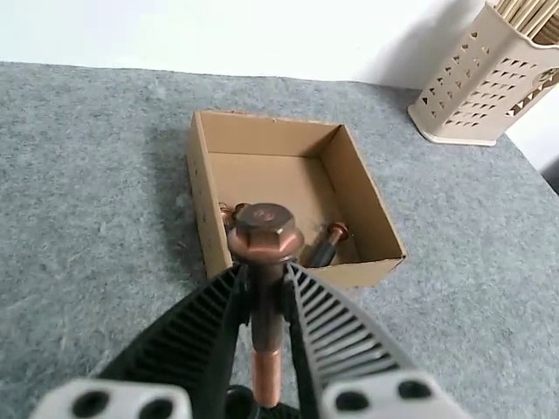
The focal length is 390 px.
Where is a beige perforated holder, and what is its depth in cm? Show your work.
Pixel: (489, 78)
Edges: (448, 142), (525, 37)
Size in the image = √((525 − 448)² + (142 − 37)²) = 130 px
Physical size ≈ 15.2 cm
Depth = focal length × physical size / size in the image = 390 × 15.2 / 130 = 45.6 cm
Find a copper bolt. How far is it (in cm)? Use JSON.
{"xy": [264, 236], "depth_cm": 11.0}
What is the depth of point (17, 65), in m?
0.367
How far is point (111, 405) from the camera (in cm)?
7.0
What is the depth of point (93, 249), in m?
0.287
